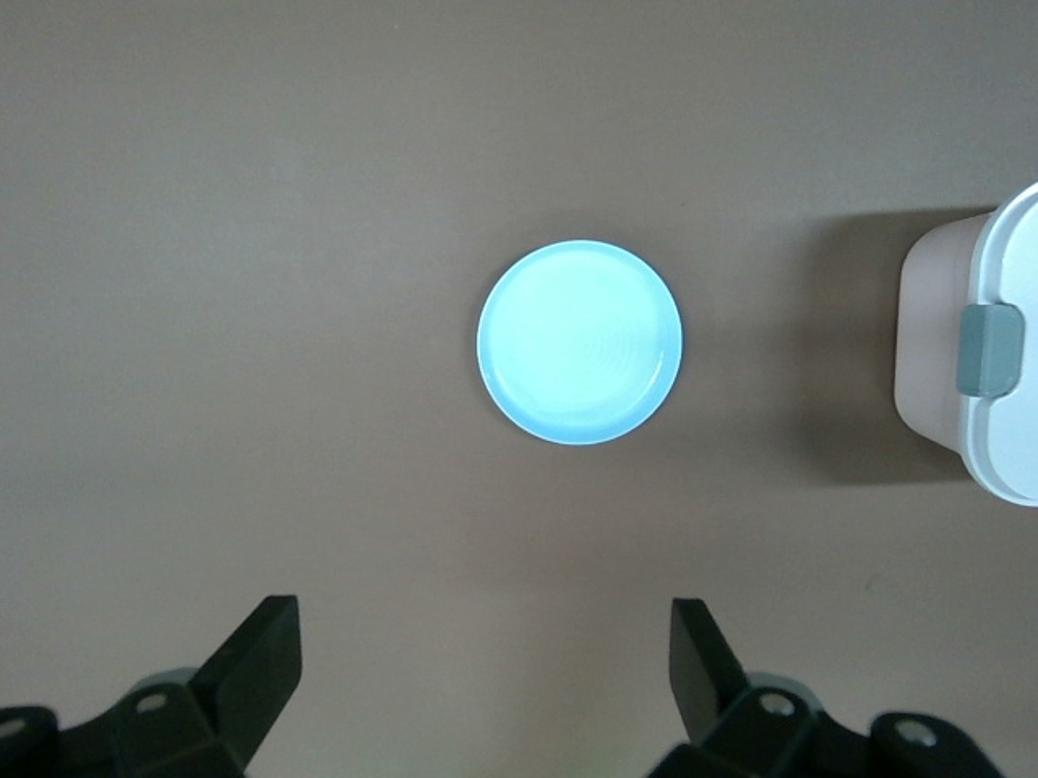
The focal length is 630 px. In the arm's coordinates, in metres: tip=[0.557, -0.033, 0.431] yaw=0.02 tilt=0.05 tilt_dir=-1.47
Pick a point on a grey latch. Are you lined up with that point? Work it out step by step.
Grey latch: at (985, 347)
Where the gripper would land: (511, 399)
Gap right in the image ≈ 0.331 m
Gap up in the image ≈ 0.050 m
Image right, in the arm's axes = (cos(yaw), sin(yaw)) = (cos(0.02), sin(0.02)) = (1.000, 0.020)
Image up, in the arm's axes = (-sin(yaw), cos(yaw)) = (-0.020, 1.000)
Move = gap right × image right + gap up × image up = 0.331 × (1.000, 0.020) + 0.050 × (-0.020, 1.000) = (0.330, 0.057) m
Goal = tip + move = (0.557, -0.033) + (0.330, 0.057) = (0.887, 0.024) m
Length of the move = √(0.330² + 0.057²) = 0.335 m
Lined up (within 0.02 m)? 0.335 ≥ 0.02, so no
